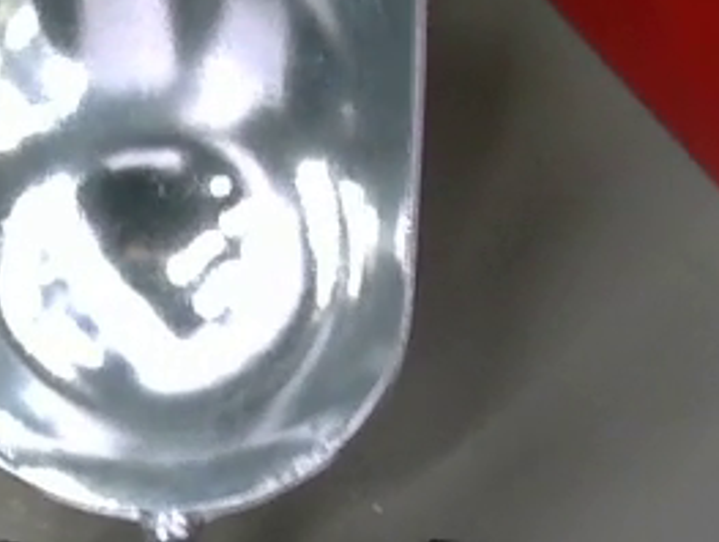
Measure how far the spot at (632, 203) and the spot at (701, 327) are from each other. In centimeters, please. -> 2.1 cm.
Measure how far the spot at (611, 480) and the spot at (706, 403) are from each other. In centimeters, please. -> 1.8 cm.
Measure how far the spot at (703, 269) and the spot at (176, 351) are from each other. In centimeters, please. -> 8.5 cm.
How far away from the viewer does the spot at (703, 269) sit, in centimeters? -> 16.4 cm.
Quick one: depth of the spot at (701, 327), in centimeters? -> 16.5 cm.
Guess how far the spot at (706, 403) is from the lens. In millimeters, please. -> 166 mm.
